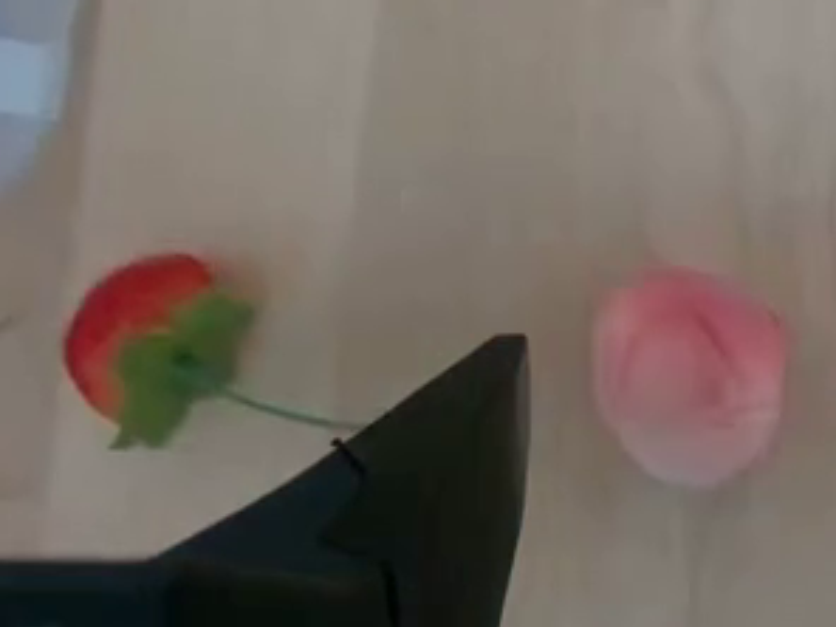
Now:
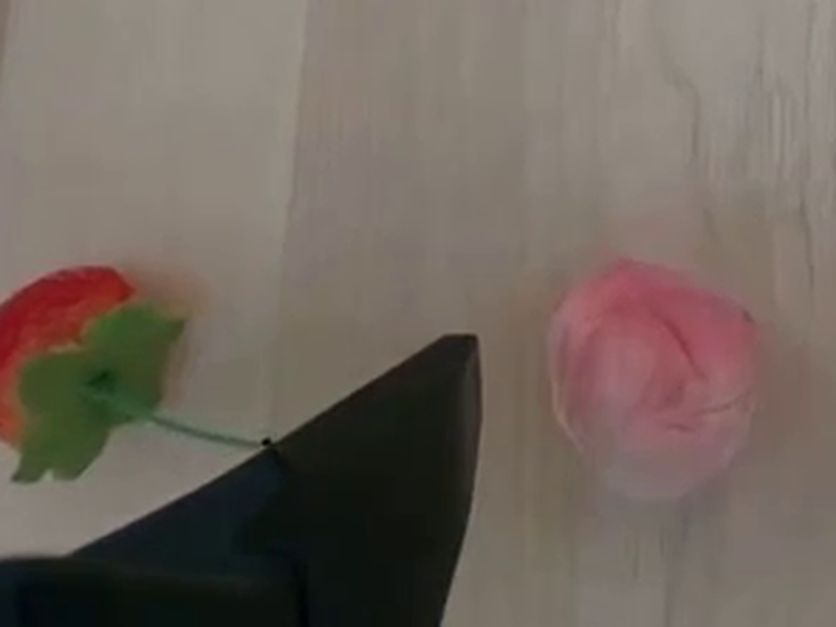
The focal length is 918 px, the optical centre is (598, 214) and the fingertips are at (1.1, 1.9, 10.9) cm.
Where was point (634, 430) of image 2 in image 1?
[672, 426]
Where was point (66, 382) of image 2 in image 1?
[155, 361]
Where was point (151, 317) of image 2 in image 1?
[229, 303]
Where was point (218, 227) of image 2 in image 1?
[290, 219]
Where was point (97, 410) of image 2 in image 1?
[180, 387]
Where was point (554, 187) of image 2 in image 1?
[601, 190]
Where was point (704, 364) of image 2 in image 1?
[737, 365]
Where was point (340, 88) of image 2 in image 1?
[403, 93]
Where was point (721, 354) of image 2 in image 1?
[753, 355]
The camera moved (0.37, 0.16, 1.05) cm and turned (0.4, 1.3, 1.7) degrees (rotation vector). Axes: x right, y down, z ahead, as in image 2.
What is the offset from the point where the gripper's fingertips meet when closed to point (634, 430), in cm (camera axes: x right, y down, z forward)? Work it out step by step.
Same point in image 1: (672, 426)
Lens distortion: small
With the camera's turn undone = (672, 426) rotated by (-0.4, -1.3, -1.7) degrees = (658, 430)
Shift in x = 658 − 634 = 24 px
Pixels from centre = 658 − 598 = 60 px
Depth = (focal length × move right − pixels from centre × move ahead) ÷ shift = (918 × 0.37 − 60 × 1.05) ÷ 24 = (339.66 − 63) ÷ 24 = 276.66 ÷ 24 = 11.5 cm
Right of the camera = (x − centre x) × depth ÷ focal length = (634 − 598) × 11.5 ÷ 918 = 0.5 cm
Down from the camera = (y − centre y) × depth ÷ focal length = (430 − 214) × 11.5 ÷ 918 = 2.7 cm
From the fingertips = (right, down, depth) − fingertips = (0.5, 2.7, 11.5) − (1.1, 1.9, 10.9) = (-0.6, 0.8, 0.6) cm
Would closing now pinch that exact spot? maybe
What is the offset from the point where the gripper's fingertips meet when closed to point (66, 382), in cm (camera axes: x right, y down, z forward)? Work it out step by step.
Same point in image 1: (155, 361)
Lens distortion: small
With the camera's turn undone = (155, 361) rotated by (-0.4, -1.3, -1.7) degrees = (133, 383)
Shift in x = 133 − 66 = 67 px
Pixels from centre = 133 − 598 = -465 px
Depth = (focal length × move right − pixels from centre × move ahead) ÷ shift = (918 × 0.37 − (-465) × 1.05) ÷ 67 = (339.66 − (-488.25)) ÷ 67 = 827.91 ÷ 67 = 12.4 cm
Right of the camera = (x − centre x) × depth ÷ focal length = (66 − 598) × 12.4 ÷ 918 = -7.2 cm
Down from the camera = (y − centre y) × depth ÷ focal length = (382 − 214) × 12.4 ÷ 918 = 2.3 cm
From the fingertips = (right, down, depth) − fingertips = (-7.2, 2.3, 12.4) − (1.1, 1.9, 10.9) = (-8.3, 0.4, 1.5) cm
Would closing now pinch that exact spot? no
